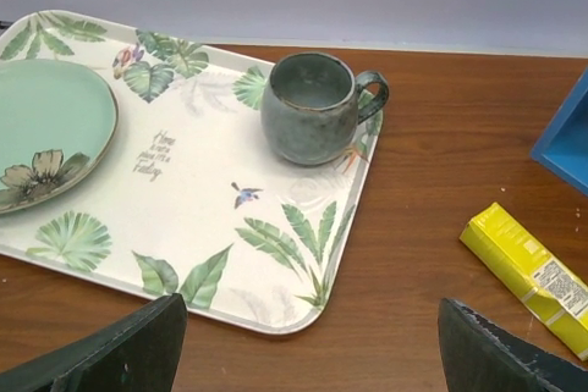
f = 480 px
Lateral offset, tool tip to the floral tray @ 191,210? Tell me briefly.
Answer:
Probably 13.0 cm left.
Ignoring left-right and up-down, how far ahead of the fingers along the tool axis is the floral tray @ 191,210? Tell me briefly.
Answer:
Around 23.9 cm to go.
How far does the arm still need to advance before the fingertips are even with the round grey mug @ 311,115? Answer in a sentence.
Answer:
That'd be 27.7 cm.
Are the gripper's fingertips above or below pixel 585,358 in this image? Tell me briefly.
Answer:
The gripper's fingertips appear above pixel 585,358 in the image.
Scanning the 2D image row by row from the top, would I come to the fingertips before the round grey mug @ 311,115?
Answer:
No.
